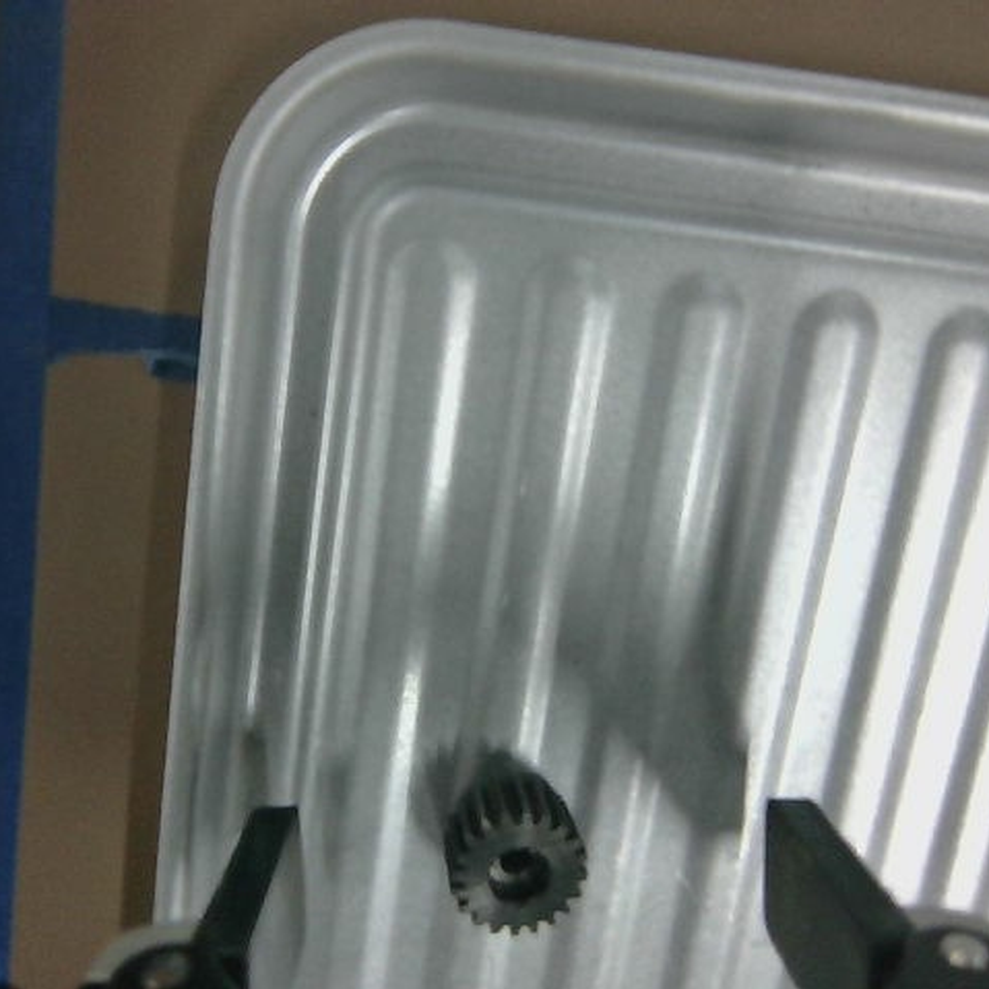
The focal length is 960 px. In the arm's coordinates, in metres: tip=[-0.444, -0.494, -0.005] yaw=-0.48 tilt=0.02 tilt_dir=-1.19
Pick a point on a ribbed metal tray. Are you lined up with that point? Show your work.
Ribbed metal tray: pixel (413, 65)
Where the gripper would land: (529, 841)
Gap right in the picture ≈ -0.015 m
Gap up in the picture ≈ 0.118 m
Picture right, in the arm's axes = (cos(yaw), sin(yaw)) = (cos(-0.48), sin(-0.48)) = (0.887, -0.462)
Picture up, in the arm's axes = (-sin(yaw), cos(yaw)) = (0.462, 0.887)
Move = gap right · picture right + gap up · picture up = -0.015 · (0.887, -0.462) + 0.118 · (0.462, 0.887) = (0.041, 0.112) m
Goal = tip + move = (-0.444, -0.494) + (0.041, 0.112) = (-0.403, -0.382) m
Length of the move = √(0.041² + 0.112²) = 0.119 m
Lined up (within 0.02 m)? 0.119 ≥ 0.02, so no
